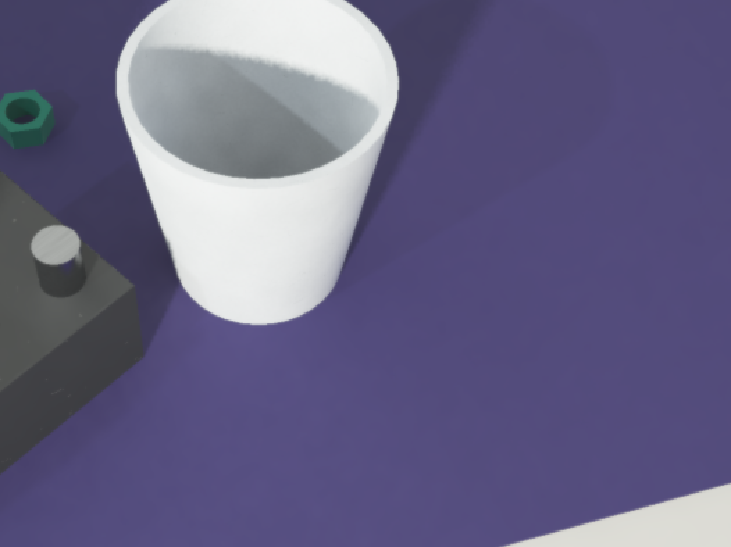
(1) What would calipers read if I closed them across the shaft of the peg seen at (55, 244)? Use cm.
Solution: ~1.2 cm.
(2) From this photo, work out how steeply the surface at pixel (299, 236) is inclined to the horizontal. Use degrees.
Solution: ~82 deg.
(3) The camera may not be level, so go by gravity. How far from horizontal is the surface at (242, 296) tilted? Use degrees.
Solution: ~82 deg.
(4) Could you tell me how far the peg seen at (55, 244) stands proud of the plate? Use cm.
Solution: ~1.5 cm.
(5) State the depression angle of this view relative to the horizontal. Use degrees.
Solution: ~55 deg.
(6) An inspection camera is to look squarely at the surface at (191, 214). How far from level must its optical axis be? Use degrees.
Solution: ~8 deg.
